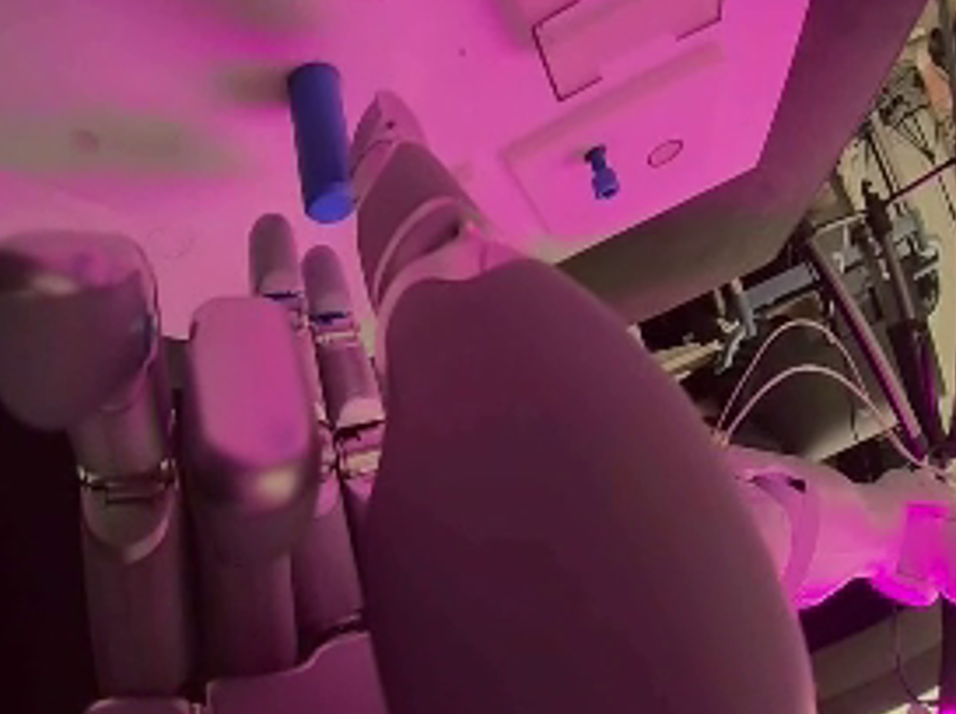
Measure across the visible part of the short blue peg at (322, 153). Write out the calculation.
True span ≈ 4.4 cm
Opposite edges: (309, 63), (333, 222)
Apparent span = √((333 − 309)² + (222 − 63)²) = 161 px
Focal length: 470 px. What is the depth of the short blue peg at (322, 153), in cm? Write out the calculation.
Depth = focal length × true span ÷ apparent span = 470 × 4.4 ÷ 161 = 12.8 cm
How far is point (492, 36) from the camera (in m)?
0.154
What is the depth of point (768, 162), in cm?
30.4
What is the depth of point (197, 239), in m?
0.202
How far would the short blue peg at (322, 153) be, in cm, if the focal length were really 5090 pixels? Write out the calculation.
Depth = focal length × true span ÷ apparent span = 5090 × 4.4 ÷ 161 = 139.1 cm
